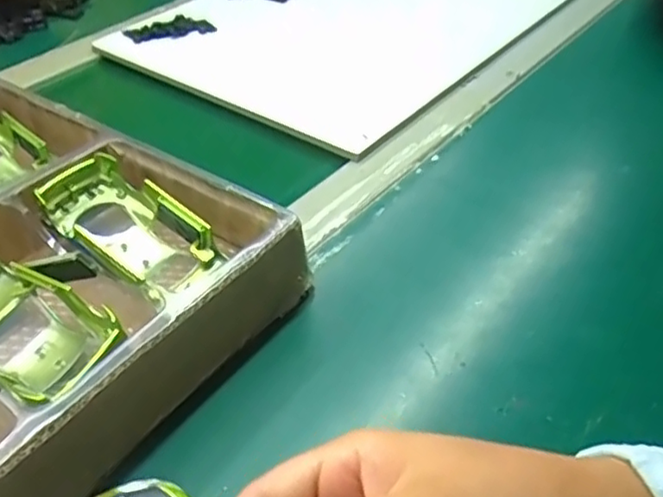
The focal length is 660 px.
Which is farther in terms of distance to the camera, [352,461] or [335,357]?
[335,357]

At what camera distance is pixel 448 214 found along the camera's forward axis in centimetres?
43.5

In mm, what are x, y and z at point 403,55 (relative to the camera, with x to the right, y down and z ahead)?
(65, -174, 594)

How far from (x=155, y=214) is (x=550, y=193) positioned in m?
0.267

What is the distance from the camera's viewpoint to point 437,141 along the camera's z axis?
49.8 cm

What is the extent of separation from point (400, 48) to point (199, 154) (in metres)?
0.205

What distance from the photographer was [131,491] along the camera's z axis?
183mm

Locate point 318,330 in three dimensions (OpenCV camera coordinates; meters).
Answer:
(-0.007, 0.045, 0.361)

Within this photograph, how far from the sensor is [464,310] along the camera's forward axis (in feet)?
1.218

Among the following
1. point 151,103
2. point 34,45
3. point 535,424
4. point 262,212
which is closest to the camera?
point 535,424

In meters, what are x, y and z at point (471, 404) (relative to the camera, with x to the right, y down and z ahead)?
(0.069, 0.077, 0.325)

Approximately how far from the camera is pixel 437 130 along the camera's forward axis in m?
0.514

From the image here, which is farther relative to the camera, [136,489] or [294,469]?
[294,469]

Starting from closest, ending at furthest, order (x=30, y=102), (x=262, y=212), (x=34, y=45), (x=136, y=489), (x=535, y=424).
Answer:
(x=136, y=489) < (x=535, y=424) < (x=262, y=212) < (x=30, y=102) < (x=34, y=45)

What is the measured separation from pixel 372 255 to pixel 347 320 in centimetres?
5.3

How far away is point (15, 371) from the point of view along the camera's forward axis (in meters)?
0.334

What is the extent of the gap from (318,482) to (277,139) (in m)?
0.350

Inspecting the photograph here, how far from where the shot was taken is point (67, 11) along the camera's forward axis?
697mm

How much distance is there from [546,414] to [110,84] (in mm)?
505

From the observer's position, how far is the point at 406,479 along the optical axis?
0.613 feet

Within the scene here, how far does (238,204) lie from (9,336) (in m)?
0.143

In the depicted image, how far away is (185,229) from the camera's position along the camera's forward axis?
1.256ft
